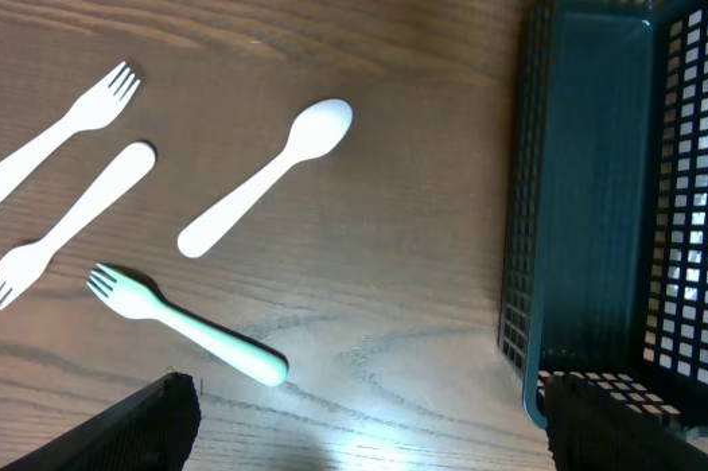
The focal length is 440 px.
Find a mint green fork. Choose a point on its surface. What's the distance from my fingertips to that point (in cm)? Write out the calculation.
Where the fingertips would meet: pixel (360, 397), depth ~ 9.5 cm
Mint green fork: pixel (127, 296), depth ~ 30.9 cm
Ahead = object depth - fingertip depth = 30.9 - 9.5 = 21.4 cm
Right of the fingertips ~ -16.8 cm
Down from the fingertips ~ 0.5 cm
Straight-line distance = sqrt(ahead**2 + right**2 + down**2) = sqrt(21.4**2 + (-16.8)**2 + 0.5**2) = 27.2 cm
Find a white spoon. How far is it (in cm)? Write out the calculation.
Pixel: (322, 123)
Opposite edges: (189, 256), (344, 102)
Span in pixels = sqrt((344 - 189)**2 + (256 - 102)**2) = 218 px
Actual span ~ 15.8 cm
Depth = focal length * actual span / span in pixels = 440 * 15.8 / 218 = 31.9 cm
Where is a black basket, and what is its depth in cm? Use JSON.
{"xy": [648, 71], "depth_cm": 32.5}
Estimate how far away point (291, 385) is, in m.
0.33
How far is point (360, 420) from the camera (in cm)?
32.9
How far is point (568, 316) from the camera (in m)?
0.33
